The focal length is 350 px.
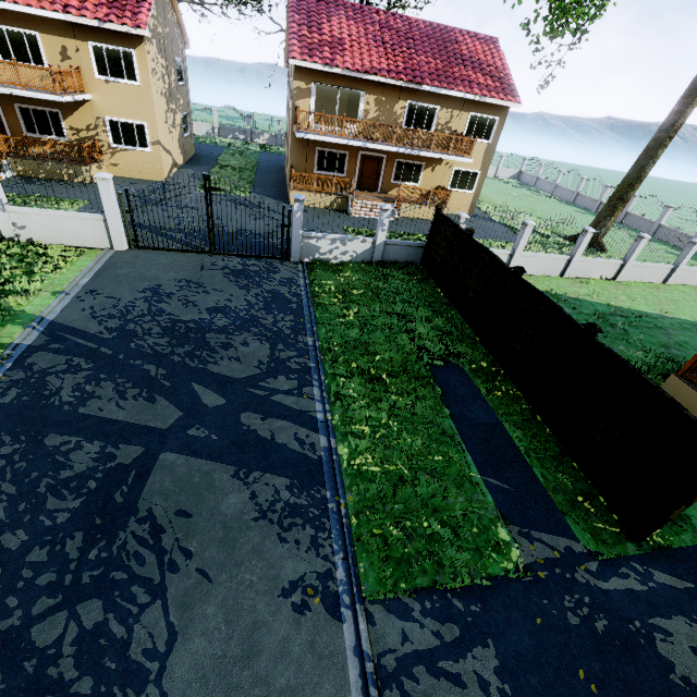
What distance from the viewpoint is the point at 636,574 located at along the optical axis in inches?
228

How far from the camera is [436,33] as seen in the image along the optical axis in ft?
70.2

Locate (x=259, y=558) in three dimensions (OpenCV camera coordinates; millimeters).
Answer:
(-1350, 3189, 5301)

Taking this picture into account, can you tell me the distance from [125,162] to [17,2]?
666 centimetres

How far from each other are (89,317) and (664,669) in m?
13.3

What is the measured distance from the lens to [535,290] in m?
8.63

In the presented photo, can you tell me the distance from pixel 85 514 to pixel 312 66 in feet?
70.0

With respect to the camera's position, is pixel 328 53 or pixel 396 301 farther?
pixel 328 53

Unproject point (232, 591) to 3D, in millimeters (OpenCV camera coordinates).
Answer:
(-1633, 3427, 4906)

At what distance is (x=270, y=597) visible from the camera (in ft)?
16.1

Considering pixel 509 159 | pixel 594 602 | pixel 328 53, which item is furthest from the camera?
pixel 509 159

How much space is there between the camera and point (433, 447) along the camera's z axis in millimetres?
7398

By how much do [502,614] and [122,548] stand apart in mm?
5652

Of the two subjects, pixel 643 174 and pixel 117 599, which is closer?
pixel 117 599

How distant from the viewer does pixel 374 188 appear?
22.8 metres

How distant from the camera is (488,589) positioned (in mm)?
5328

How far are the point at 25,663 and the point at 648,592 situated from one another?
8703 mm

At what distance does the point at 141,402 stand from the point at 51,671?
4286 mm

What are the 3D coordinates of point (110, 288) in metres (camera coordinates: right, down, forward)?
(-7.24, -1.84, 10.60)

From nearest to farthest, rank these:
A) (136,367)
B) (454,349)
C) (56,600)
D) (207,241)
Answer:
1. (56,600)
2. (136,367)
3. (454,349)
4. (207,241)

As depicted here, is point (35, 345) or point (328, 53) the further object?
point (328, 53)

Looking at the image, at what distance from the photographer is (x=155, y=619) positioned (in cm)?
454

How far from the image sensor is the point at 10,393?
7020 mm
